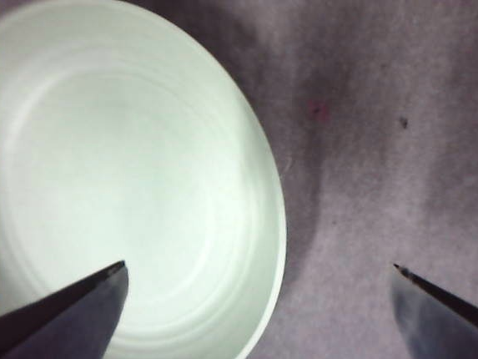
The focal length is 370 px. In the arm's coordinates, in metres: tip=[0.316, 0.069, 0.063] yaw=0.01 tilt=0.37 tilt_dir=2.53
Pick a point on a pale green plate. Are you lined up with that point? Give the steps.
Pale green plate: pixel (133, 158)
Where the gripper would land: (298, 234)
Offset right in the image ≈ -0.092 m
Offset up in the image ≈ 0.035 m
Image right, in the arm's axes = (cos(yaw), sin(yaw)) = (cos(0.01), sin(0.01)) = (1.000, 0.010)
Image up, in the arm's axes = (-sin(yaw), cos(yaw)) = (-0.010, 1.000)
Move = offset right · image right + offset up · image up = -0.092 · (1.000, 0.010) + 0.035 · (-0.010, 1.000) = (-0.092, 0.034) m
Goal = tip + move = (0.316, 0.069) + (-0.092, 0.034) = (0.224, 0.103) m
Length of the move = √((-0.092)² + 0.034²) = 0.098 m
Lined up (within 0.02 m)? 0.098 ≥ 0.02, so no
